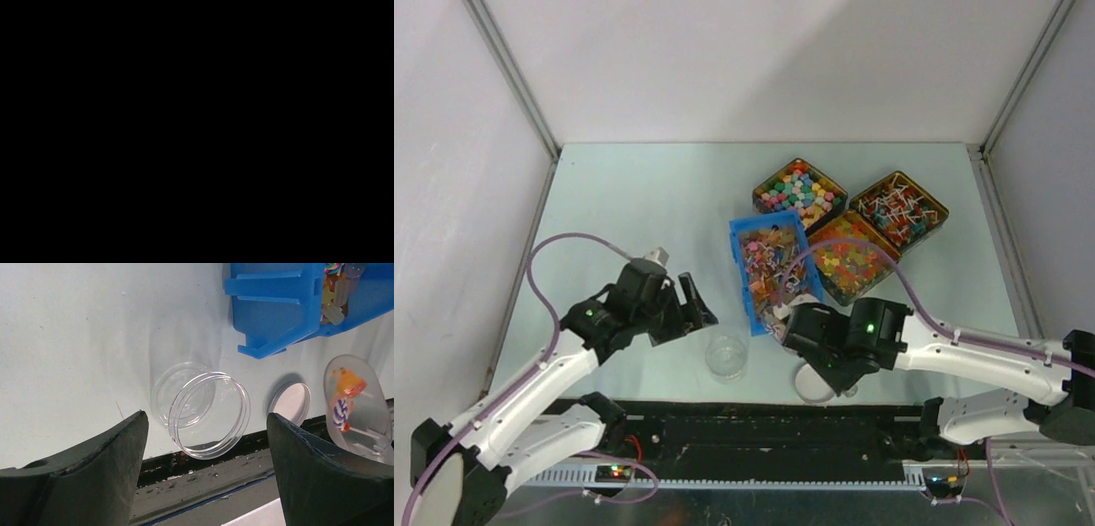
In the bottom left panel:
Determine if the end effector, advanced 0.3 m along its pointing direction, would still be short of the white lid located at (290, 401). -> No
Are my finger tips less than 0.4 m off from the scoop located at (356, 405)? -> Yes
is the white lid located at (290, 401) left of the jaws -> No
